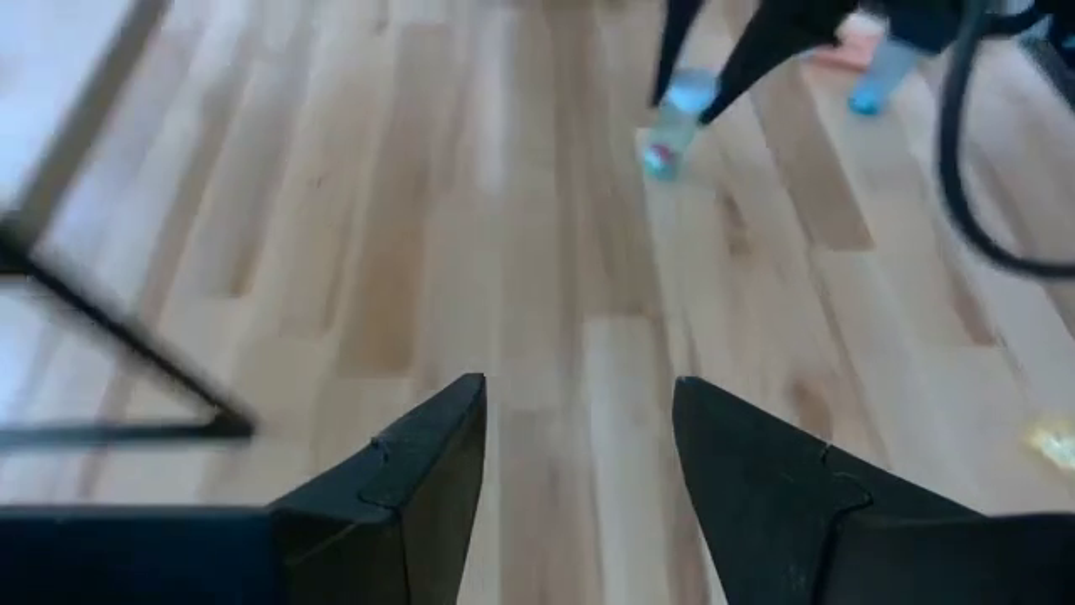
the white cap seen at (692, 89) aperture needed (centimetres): 2.5
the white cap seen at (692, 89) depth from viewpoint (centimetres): 29.0
